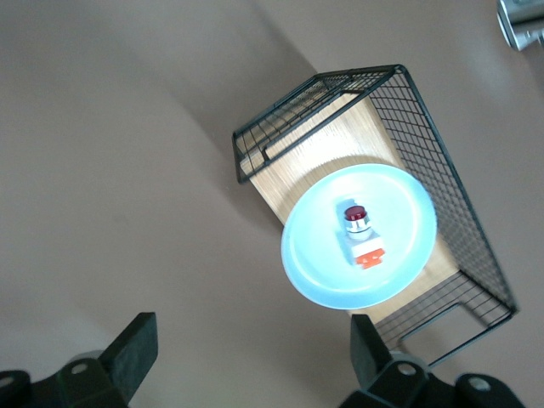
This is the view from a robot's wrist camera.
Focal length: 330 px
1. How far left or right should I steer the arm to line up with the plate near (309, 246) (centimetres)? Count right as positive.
5.2
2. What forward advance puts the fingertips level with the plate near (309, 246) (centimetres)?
23.1
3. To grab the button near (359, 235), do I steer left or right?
right
